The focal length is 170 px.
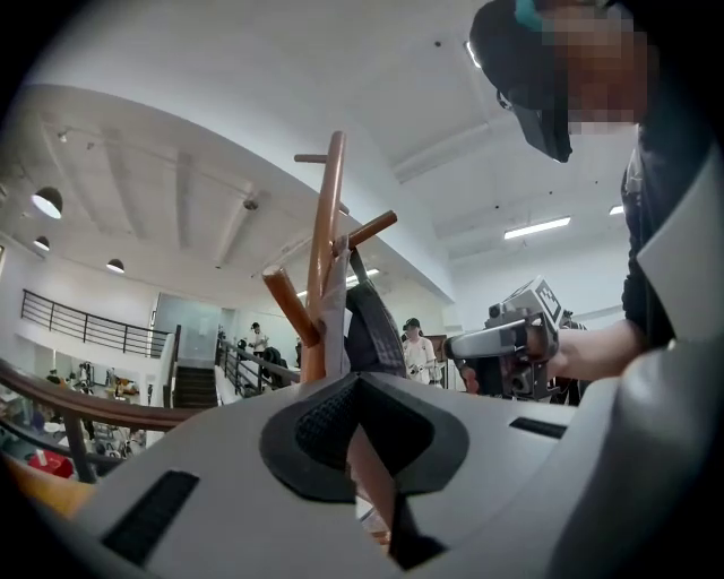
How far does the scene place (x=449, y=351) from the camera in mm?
164

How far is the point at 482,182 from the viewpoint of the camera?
2040 millimetres

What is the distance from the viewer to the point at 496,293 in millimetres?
3163

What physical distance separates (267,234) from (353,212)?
113.02 inches

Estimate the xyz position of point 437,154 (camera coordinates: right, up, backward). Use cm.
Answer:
(94.6, 165.6, -168.0)

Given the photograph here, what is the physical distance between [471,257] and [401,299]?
6.873 ft

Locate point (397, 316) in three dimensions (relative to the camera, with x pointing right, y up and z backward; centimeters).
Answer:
(101.0, -74.6, -453.1)

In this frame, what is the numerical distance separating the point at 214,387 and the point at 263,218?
4.517 metres

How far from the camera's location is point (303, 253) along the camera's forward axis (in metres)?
3.981

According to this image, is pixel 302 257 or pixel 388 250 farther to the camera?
pixel 302 257

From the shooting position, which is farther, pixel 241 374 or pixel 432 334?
pixel 432 334

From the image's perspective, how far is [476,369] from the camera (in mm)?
173

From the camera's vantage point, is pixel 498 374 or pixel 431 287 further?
pixel 431 287

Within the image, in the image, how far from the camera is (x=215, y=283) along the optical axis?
13.056 ft

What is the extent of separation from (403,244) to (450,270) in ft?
7.953

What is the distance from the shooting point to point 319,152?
1078 millimetres

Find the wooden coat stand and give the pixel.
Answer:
[322,248]

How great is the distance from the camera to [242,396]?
228.0cm
